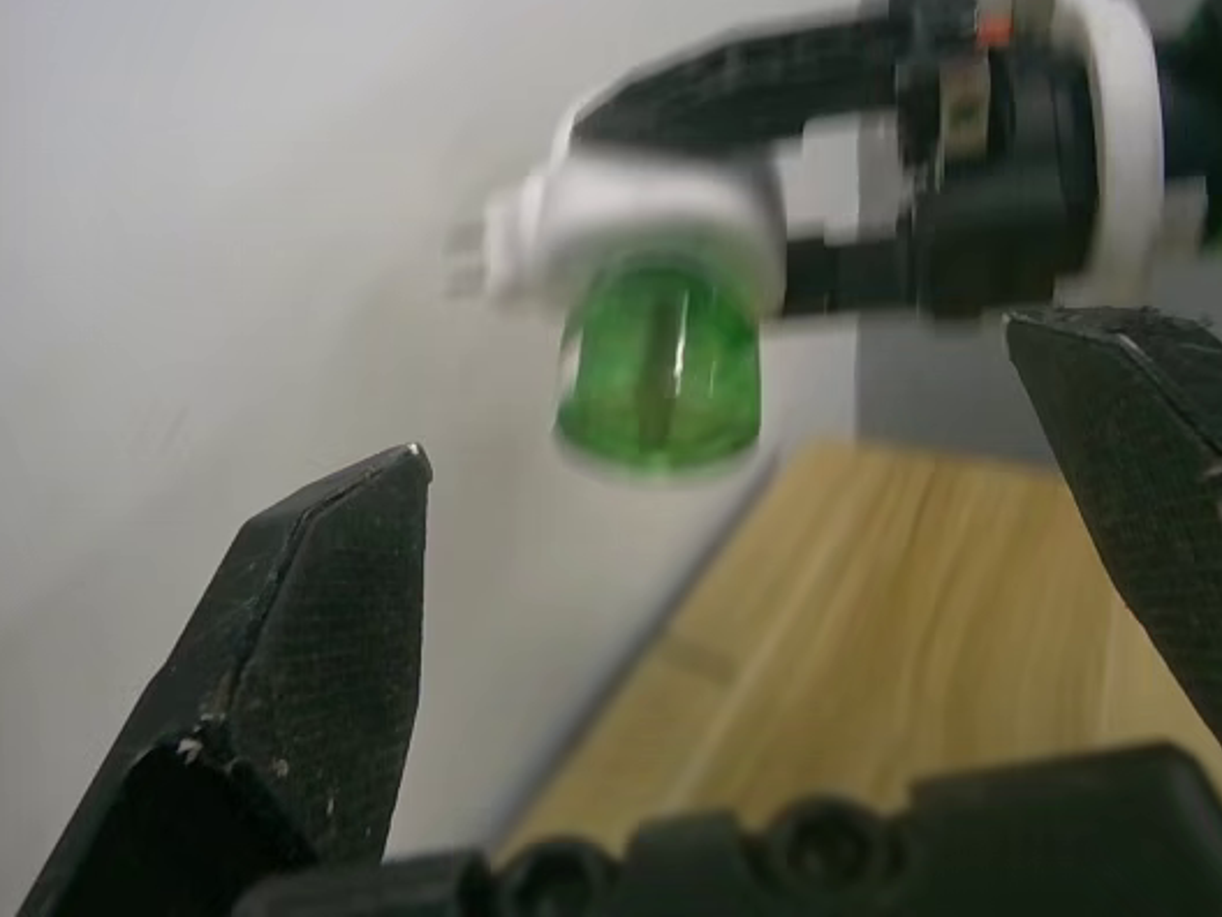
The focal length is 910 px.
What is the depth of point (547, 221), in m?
0.19
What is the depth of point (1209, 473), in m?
0.07
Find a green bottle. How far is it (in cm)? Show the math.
Location: (663, 373)
Edges: (658, 262), (658, 473)
Apparent size = 473 - 262 = 211 px
Real size ~ 4.3 cm
Distance = focal length * real size / apparent size = 910 * 4.3 / 211 = 18.5 cm
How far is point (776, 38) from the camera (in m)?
0.18
